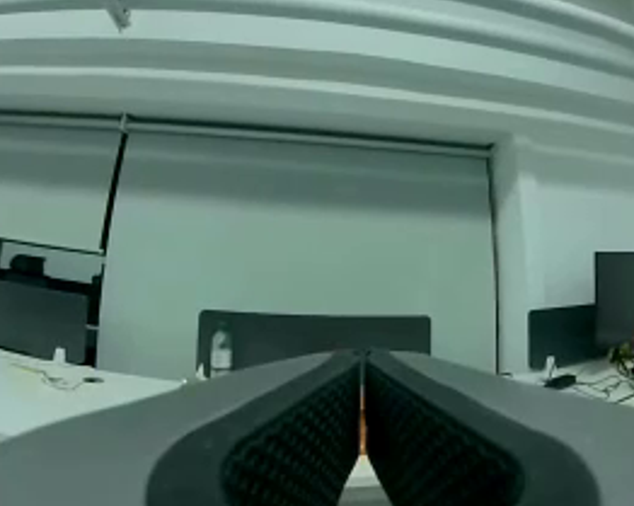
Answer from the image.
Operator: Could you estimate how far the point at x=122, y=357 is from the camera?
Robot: 1.48m
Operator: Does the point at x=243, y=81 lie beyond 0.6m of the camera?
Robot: yes
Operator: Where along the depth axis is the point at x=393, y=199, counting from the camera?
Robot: 1.56m
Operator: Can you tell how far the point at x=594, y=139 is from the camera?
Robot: 1.44m
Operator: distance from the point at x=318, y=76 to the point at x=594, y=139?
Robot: 1.39m
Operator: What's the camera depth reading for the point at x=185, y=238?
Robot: 1.52m
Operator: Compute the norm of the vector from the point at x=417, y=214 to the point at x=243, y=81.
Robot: 0.94m
